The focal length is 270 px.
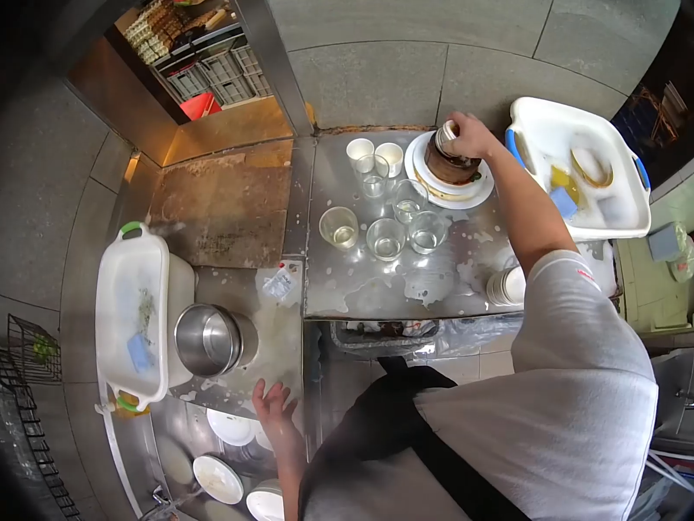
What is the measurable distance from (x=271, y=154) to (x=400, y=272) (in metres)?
0.489

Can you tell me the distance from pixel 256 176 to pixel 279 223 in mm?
173

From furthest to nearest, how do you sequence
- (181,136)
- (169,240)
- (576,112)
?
(181,136), (169,240), (576,112)

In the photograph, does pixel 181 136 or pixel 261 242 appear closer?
pixel 261 242

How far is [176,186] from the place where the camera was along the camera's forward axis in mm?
752

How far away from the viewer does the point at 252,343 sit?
61.2cm

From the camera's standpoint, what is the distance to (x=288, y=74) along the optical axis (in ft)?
1.635

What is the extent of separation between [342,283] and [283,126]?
519 millimetres

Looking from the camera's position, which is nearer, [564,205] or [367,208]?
[564,205]

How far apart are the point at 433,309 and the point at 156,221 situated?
2.907 ft

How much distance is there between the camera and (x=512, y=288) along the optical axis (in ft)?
1.438

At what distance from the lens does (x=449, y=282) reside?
57.0 cm

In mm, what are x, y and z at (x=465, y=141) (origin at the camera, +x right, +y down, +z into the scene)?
(229, -231, 448)

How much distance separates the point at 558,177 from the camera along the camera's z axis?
17.97 inches

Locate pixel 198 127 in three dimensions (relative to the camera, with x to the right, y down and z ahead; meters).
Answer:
(-0.579, -0.502, 0.819)

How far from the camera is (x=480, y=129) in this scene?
42.5 centimetres

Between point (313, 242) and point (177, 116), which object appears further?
point (177, 116)

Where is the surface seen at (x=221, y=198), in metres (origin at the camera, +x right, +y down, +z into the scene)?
(-0.366, -0.178, 0.704)

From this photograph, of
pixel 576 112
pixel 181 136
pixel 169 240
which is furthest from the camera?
pixel 181 136

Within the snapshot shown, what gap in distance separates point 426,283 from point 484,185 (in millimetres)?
286

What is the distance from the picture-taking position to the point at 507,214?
1.221 feet

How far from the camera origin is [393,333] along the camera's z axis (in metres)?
0.919

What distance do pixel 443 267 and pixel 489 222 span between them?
0.166 meters
